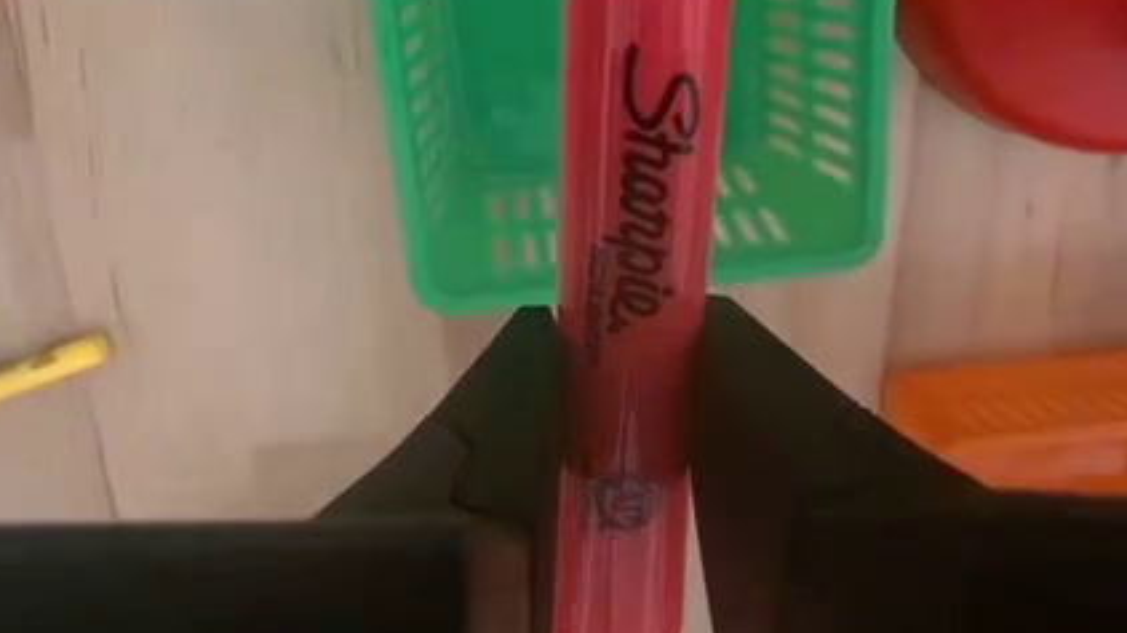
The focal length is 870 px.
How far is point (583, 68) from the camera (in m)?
0.082
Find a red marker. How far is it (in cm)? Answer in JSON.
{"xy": [634, 132], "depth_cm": 8.2}
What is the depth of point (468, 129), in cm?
24.5
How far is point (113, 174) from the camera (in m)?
0.248
